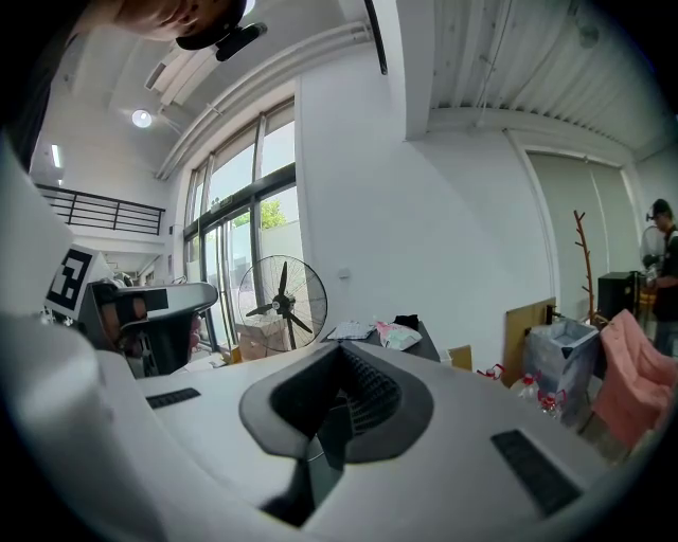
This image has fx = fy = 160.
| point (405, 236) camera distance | 1.43 meters |
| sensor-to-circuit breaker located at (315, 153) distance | not in frame |
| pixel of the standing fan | (280, 303) |
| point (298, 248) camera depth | 2.23 meters |
